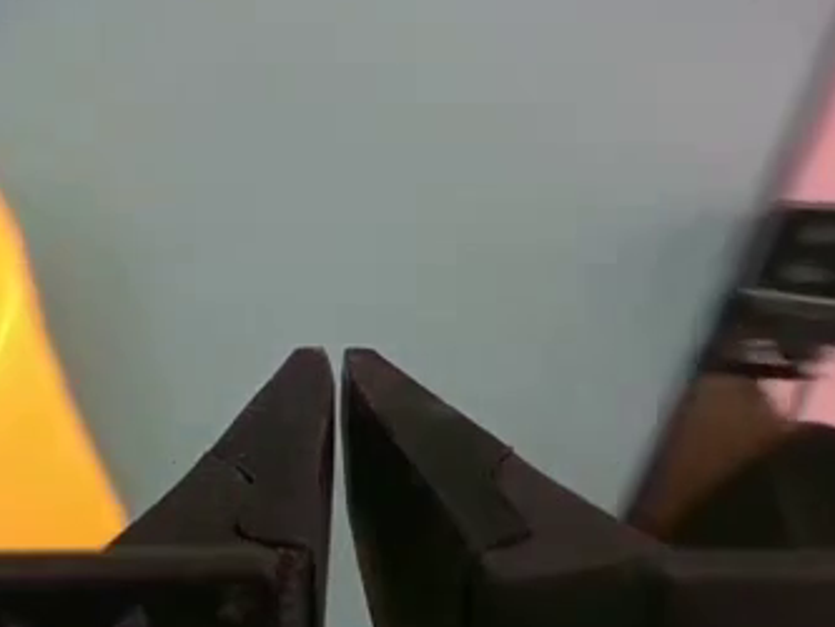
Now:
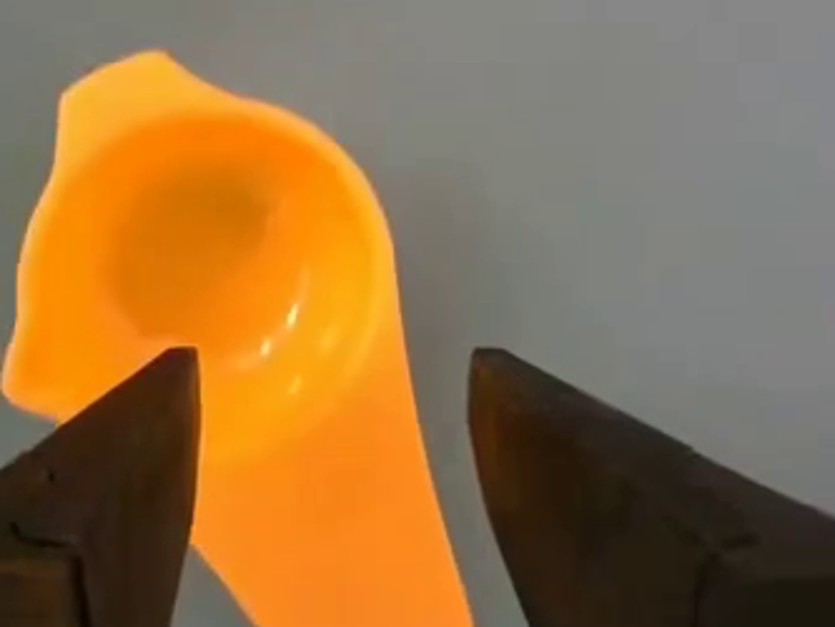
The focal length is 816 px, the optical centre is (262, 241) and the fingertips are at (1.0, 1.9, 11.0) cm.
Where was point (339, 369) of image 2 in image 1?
out of view
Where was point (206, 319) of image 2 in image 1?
out of view
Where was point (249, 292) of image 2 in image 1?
out of view
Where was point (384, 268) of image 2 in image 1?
[15, 269]
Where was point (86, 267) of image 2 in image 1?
out of view
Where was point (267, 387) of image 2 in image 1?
out of view
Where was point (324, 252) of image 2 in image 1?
out of view
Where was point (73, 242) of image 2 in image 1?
out of view
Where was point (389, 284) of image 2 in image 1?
[21, 281]
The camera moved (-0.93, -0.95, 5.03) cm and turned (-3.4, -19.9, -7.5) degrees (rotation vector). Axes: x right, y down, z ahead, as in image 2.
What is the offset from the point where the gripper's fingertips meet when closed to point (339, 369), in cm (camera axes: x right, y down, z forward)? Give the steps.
In image 1: out of view, so can't triangulate
Depth ≈ 11.9 cm
Right of the camera = (x − centre x) × depth / focal length = (339 − 262) × 11.9 / 816 = 1.1 cm
Down from the camera = (y − centre y) × depth / focal length = (369 − 241) × 11.9 / 816 = 1.9 cm
From the fingertips = (right, down, depth) − fingertips = (1.1, 1.9, 11.9) − (1.0, 1.9, 11.0) = (0.1, 0.0, 0.9) cm
Between the fingers? maybe
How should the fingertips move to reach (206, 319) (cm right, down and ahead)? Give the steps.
In image 1: out of view, so can't triangulate
Depth ≈ 12.3 cm
Right of the camera = (x − centre x) × depth / focal length = (206 − 262) × 12.3 / 816 = -0.8 cm
Down from the camera = (y − centre y) × depth / focal length = (319 − 241) × 12.3 / 816 = 1.2 cm
From the fingertips = (right, down, depth) − fingertips = (-0.8, 1.2, 12.3) − (1.0, 1.9, 11.0) = (-1.8, -0.7, 1.3) cm
Between the fingers? no
